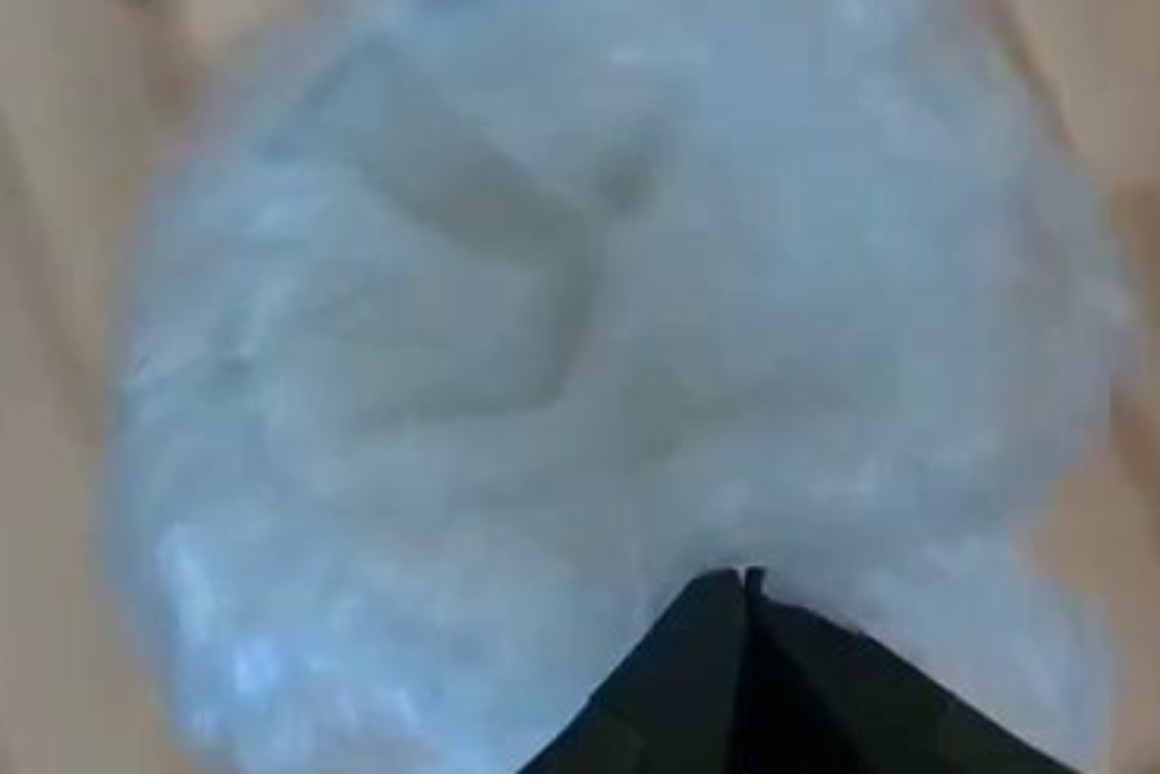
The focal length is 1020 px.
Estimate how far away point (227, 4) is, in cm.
21.9
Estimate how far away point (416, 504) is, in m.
0.22
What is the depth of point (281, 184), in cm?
21.7
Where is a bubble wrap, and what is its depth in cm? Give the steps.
Location: (627, 303)
Edges: (114, 395), (1117, 282)
Size in the image = √((1117 - 114)² + (395 - 282)²) = 1009 px
True size ≈ 22.1 cm
Distance = focal length × true size / size in the image = 1020 × 22.1 / 1009 = 22.3 cm
